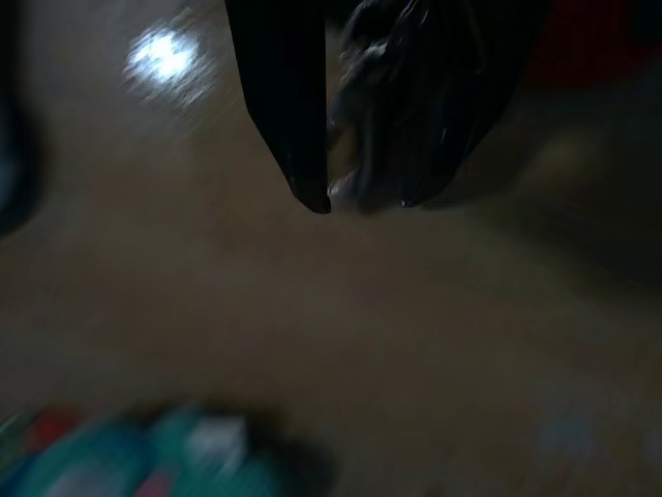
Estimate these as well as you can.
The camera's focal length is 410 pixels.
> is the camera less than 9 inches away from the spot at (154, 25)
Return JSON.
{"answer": true}
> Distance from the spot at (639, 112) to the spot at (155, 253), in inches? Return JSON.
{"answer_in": 6.0}
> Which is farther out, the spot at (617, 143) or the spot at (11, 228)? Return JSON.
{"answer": "spot at (11, 228)"}
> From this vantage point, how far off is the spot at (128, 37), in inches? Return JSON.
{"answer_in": 4.8}
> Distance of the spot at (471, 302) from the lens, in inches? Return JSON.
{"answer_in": 5.2}
